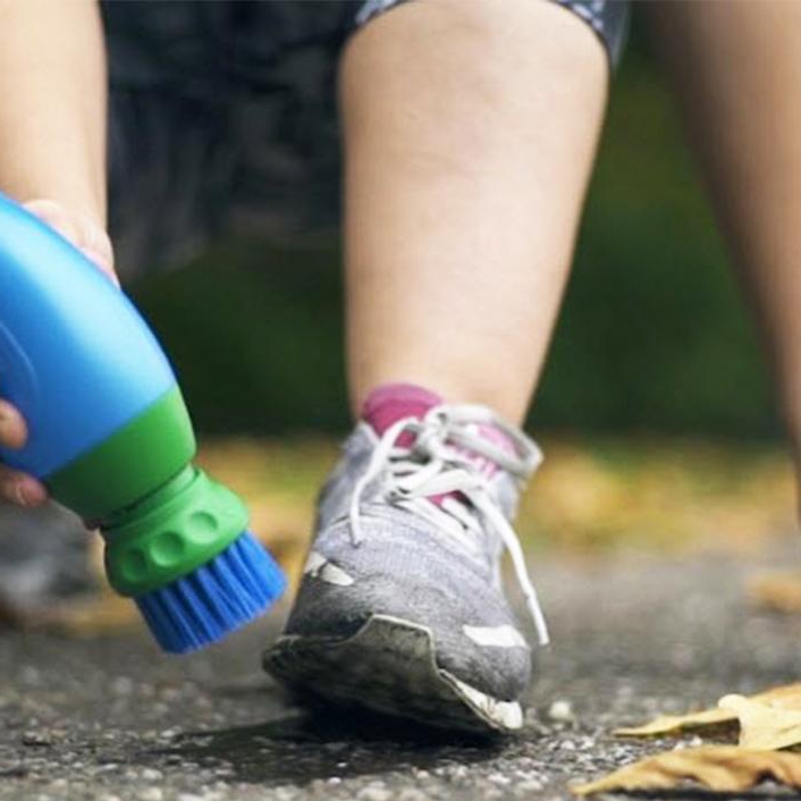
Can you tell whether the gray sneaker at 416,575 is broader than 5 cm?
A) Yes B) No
A
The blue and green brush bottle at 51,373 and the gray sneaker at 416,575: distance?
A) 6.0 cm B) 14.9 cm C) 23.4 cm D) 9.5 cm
B
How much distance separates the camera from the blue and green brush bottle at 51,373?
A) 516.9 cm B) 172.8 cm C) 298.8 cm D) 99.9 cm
D
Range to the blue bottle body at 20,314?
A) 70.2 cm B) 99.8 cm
B
